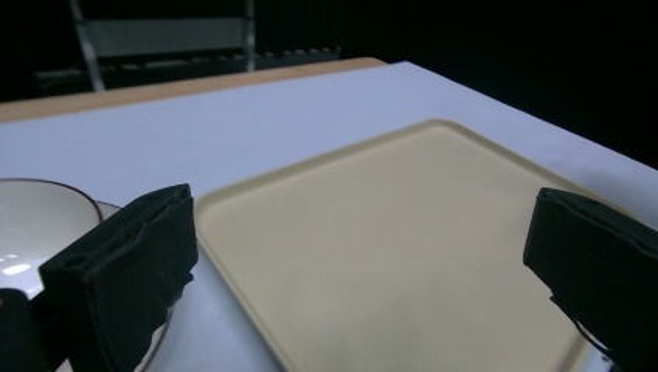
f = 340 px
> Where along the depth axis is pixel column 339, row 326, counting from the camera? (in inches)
Looks like 8.5 in.
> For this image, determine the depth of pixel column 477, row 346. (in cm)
Roughly 21.9 cm from the viewpoint.
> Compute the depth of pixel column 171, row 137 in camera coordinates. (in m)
Maybe 0.367 m.
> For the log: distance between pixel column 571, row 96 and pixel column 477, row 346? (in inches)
I get 38.8 in.
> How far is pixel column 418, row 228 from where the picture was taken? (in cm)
Estimated at 30.3 cm.
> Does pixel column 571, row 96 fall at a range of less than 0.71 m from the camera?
no
